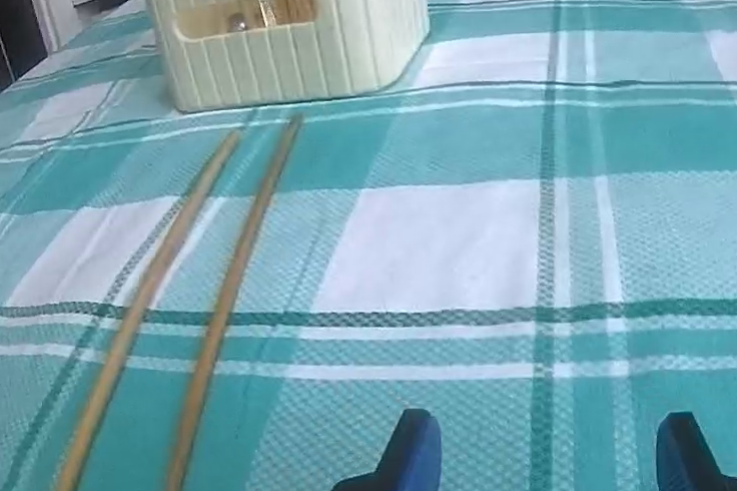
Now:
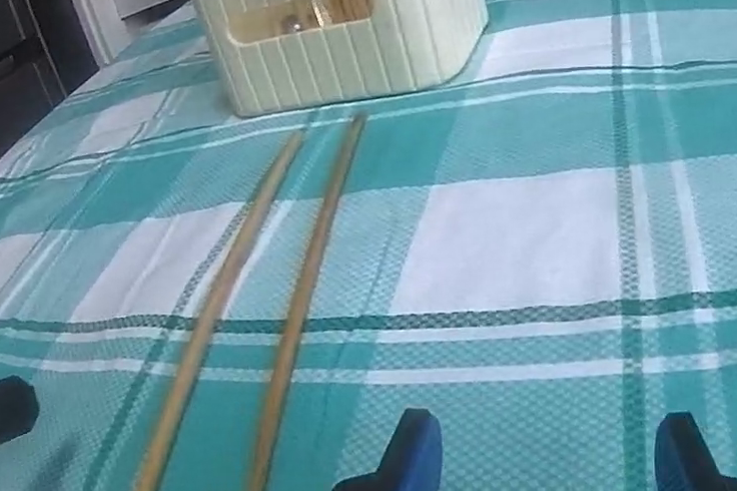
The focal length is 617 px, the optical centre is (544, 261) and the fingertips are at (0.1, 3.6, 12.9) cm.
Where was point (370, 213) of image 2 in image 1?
[299, 213]
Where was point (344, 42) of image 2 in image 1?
[287, 44]
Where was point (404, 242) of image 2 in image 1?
[329, 243]
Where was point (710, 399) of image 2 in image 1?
[618, 405]
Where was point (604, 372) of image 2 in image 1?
[515, 375]
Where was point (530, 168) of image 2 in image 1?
[458, 177]
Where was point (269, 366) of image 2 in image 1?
[194, 357]
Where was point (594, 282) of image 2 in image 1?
[511, 288]
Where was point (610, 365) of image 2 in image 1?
[521, 368]
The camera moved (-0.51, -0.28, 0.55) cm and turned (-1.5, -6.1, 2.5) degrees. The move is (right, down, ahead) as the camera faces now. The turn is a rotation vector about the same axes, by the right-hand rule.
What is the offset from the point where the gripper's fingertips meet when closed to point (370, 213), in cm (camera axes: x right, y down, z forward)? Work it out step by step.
Match in image 1: (299, 213)
Lens distortion: small
With the camera's turn undone = (299, 213) rotated by (1.5, 6.1, -2.5) degrees = (370, 208)
Disparity in y = 208 - 213 = -5 px, too small to triangulate
Depth ≈ 24.6 cm
Right of the camera ≈ -7.2 cm
Down from the camera ≈ -1.9 cm
Offset = (right, down, depth) - fingertips = (-7.2, -1.9, 24.6) - (0.1, 3.6, 12.9) = (-7.3, -5.5, 11.7) cm
Between the fingers? no
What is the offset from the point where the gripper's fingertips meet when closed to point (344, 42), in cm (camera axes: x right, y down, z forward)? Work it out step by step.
Match in image 1: (287, 44)
Lens distortion: too large to triangulate
Depth ≈ 31.1 cm
Right of the camera ≈ -11.0 cm
Down from the camera ≈ -12.0 cm
Offset = (right, down, depth) - fingertips = (-11.0, -12.0, 31.1) - (0.1, 3.6, 12.9) = (-11.1, -15.6, 18.2) cm
Between the fingers? no
